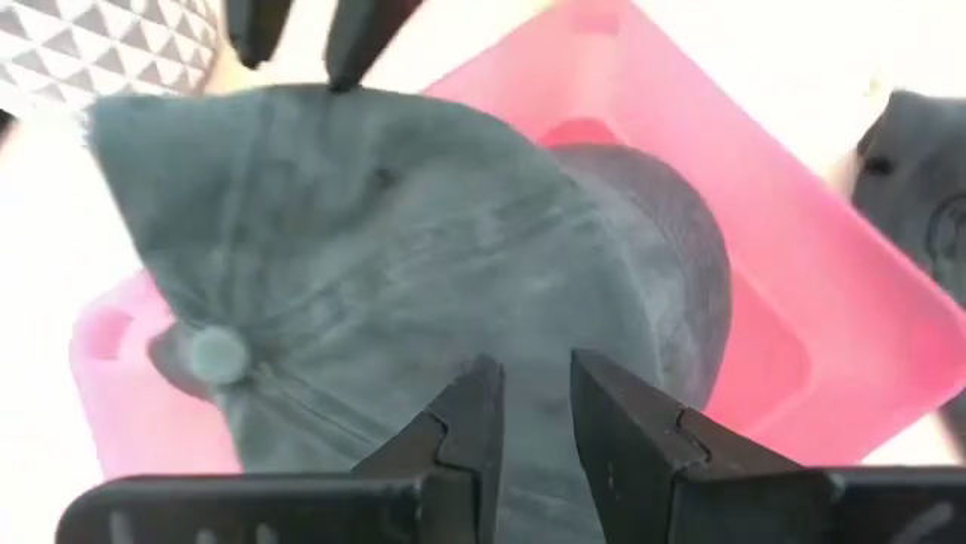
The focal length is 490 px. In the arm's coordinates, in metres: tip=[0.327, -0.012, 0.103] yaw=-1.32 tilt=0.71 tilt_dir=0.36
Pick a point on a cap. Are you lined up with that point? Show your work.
Cap: at (518, 244)
Where the gripper would land if lowered vertically: (536, 407)
Gap right in the image ≈ -0.003 m
Gap up in the image ≈ 0.038 m
Image right, in the arm's axes = (cos(yaw), sin(yaw)) = (cos(-1.32), sin(-1.32)) = (0.248, -0.969)
Image up, in the arm's axes = (-sin(yaw), cos(yaw)) = (0.969, 0.248)
Move = gap right × image right + gap up × image up = -0.003 × (0.248, -0.969) + 0.038 × (0.969, 0.248) = (0.036, 0.012) m
Goal = tip + move = (0.327, -0.012) + (0.036, 0.012) = (0.363, 0.000) m
Length of the move = √(0.036² + 0.012²) = 0.038 m
Lined up (within 0.02 m)? 0.038 ≥ 0.02, so no
